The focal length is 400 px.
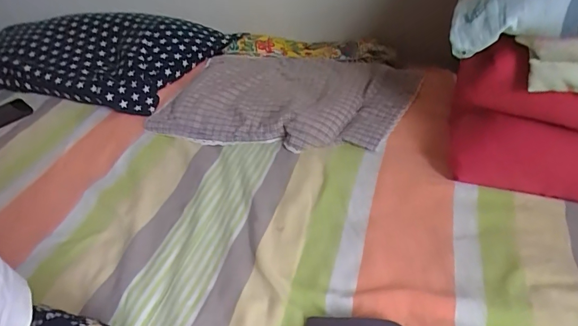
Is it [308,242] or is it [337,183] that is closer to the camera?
[308,242]

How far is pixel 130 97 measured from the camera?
83.8 centimetres

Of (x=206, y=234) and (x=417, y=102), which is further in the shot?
(x=417, y=102)

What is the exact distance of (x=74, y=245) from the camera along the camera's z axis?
0.575m

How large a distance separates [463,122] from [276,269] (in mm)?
374

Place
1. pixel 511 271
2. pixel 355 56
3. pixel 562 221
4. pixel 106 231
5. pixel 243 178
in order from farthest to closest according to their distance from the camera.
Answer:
pixel 355 56 → pixel 243 178 → pixel 106 231 → pixel 562 221 → pixel 511 271

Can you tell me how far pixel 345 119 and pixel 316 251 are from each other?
0.285m

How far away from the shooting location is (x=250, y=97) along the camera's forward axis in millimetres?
806

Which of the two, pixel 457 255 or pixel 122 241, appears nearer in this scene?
pixel 457 255

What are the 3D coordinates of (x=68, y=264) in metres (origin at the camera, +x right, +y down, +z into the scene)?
(-0.306, 0.141, 0.552)

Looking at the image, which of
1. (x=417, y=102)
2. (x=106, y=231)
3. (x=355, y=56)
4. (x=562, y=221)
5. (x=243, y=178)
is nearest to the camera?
(x=562, y=221)

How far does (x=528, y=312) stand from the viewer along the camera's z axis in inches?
17.13

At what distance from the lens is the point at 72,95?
33.83 inches

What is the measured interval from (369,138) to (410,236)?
0.233 m

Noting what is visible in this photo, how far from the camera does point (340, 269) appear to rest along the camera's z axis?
0.503 metres

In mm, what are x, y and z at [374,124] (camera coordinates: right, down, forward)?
(159, -71, 737)

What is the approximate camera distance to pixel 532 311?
0.436m

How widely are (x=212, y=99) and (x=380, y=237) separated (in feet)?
1.444

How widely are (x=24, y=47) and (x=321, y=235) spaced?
2.815 ft

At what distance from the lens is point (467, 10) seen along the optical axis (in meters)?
0.492

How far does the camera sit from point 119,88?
0.829 metres

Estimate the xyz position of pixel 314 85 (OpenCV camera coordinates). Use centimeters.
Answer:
(5.6, -16.9, 87.2)

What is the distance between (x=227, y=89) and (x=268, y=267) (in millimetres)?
434
